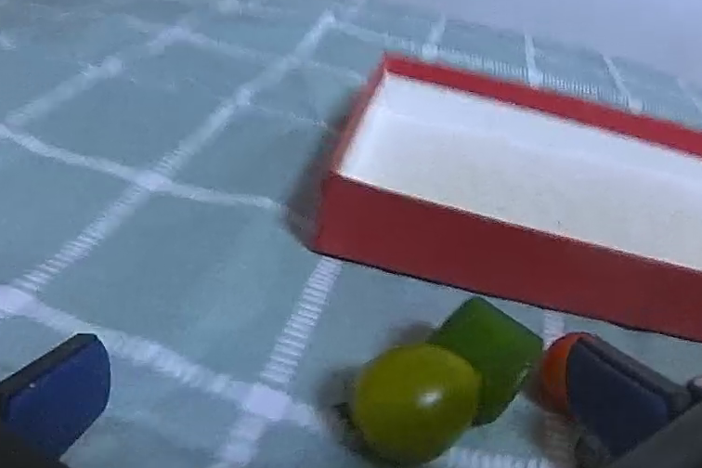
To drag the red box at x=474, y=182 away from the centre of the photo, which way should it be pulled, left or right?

right

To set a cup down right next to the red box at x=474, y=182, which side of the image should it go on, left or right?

right

